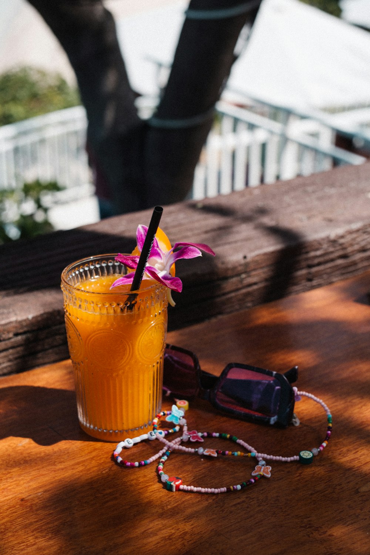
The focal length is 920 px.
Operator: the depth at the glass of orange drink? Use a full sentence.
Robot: The depth of the glass of orange drink is 67.7 cm.
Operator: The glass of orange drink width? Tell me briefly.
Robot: The glass of orange drink is roughly 7.2 cm across.
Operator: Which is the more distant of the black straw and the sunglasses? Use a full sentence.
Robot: Of the black straw and the sunglasses, the one with the larger depth is the sunglasses.
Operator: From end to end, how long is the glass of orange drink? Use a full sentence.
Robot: Physically, the glass of orange drink is about 13.9 cm in length.
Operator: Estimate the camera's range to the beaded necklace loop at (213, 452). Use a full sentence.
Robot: The range from the camera to the beaded necklace loop at (213, 452) is 68.4 cm.
